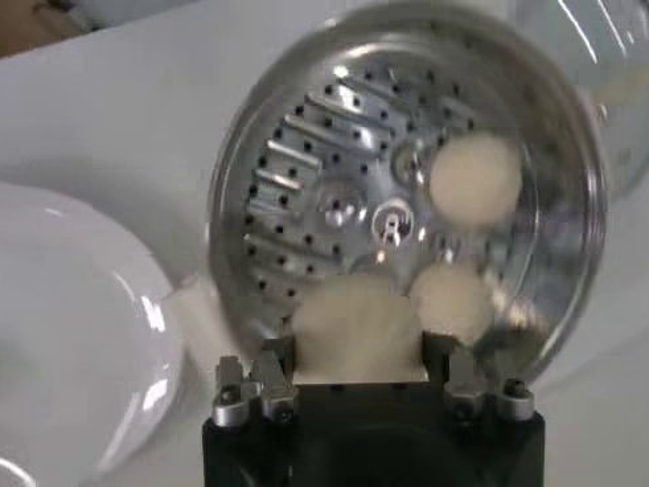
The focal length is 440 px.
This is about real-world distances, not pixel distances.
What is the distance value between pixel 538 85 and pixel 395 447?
294 mm

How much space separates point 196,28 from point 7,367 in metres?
0.40

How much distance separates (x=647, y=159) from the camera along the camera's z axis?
23.22 inches

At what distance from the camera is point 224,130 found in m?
0.47

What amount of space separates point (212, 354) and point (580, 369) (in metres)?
0.57

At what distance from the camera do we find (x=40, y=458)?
47.1cm

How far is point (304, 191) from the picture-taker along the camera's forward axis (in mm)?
349

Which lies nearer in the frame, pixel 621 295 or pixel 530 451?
pixel 530 451

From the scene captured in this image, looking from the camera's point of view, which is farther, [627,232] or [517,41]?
[627,232]

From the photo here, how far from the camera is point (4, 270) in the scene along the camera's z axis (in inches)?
17.41

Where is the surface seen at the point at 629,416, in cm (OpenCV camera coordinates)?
(48.4, 27.3, 65.3)

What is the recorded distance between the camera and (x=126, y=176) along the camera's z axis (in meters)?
0.46

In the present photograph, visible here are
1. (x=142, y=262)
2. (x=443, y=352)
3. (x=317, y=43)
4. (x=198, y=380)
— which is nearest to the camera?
(x=443, y=352)

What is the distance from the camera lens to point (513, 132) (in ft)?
1.25

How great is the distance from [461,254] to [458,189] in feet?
0.23

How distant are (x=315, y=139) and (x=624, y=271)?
0.54m

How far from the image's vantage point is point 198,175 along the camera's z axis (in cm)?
47.3

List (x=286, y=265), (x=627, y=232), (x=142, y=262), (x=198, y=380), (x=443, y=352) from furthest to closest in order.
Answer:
(x=627, y=232), (x=198, y=380), (x=142, y=262), (x=286, y=265), (x=443, y=352)

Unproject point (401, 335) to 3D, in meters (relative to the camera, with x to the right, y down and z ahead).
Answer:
(0.040, 0.047, 0.222)

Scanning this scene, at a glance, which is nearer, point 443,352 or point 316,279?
point 443,352

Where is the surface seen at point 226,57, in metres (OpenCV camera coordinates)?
(-0.101, -0.193, 0.463)

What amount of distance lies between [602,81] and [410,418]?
60.1 cm

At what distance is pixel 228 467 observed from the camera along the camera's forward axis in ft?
0.44
